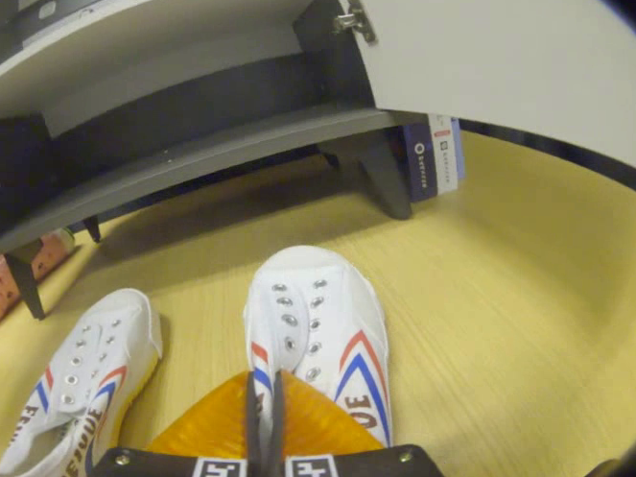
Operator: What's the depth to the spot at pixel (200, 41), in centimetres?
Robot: The distance between the lens and the spot at pixel (200, 41) is 39.0 cm.
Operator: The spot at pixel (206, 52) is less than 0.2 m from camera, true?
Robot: no
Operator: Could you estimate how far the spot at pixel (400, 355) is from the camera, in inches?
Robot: Along the camera's viewing axis, the spot at pixel (400, 355) is 8.4 in out.
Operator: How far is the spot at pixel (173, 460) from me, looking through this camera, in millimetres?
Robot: In camera coordinates, the spot at pixel (173, 460) has a depth of 58 mm.
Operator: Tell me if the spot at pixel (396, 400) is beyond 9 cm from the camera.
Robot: yes
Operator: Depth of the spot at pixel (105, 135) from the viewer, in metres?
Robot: The z-distance from the camera to the spot at pixel (105, 135) is 0.452 m.
